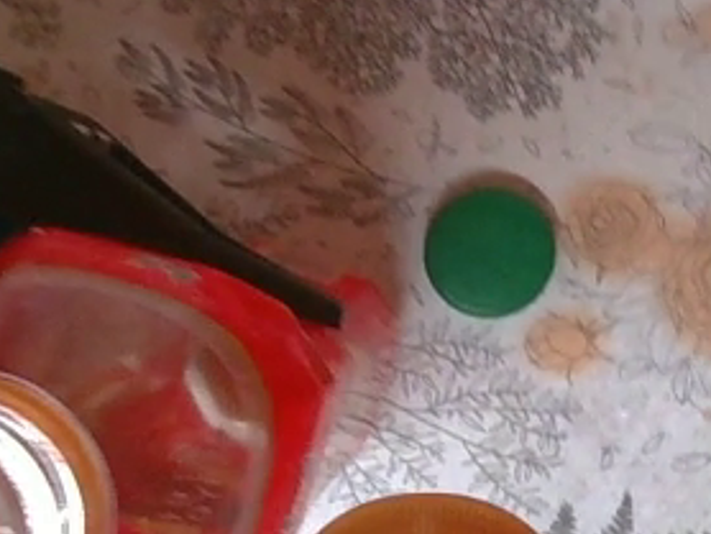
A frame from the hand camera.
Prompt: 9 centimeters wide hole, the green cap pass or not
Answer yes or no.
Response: yes

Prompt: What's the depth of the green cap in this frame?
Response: 30.2 centimeters

